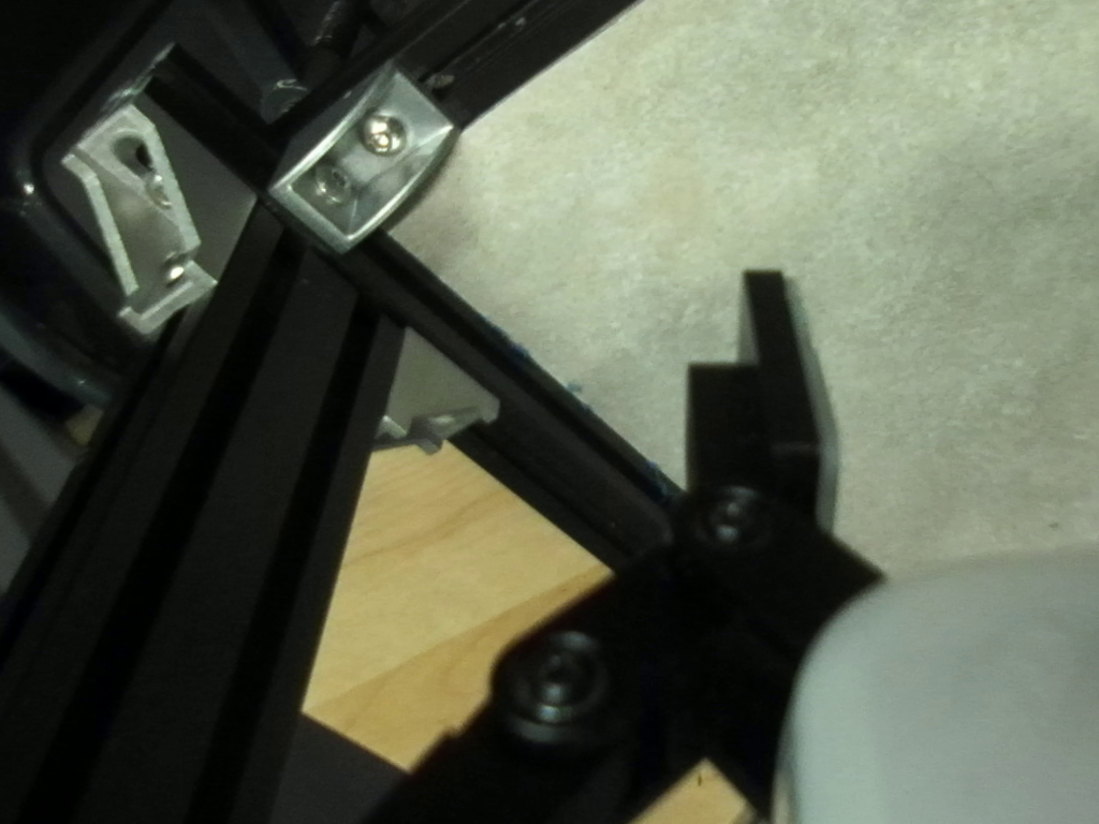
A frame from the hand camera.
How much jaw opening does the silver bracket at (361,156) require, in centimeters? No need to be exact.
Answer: 2 cm
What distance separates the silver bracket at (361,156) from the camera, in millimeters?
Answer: 226 mm
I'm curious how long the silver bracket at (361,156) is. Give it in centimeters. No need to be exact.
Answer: 3 cm
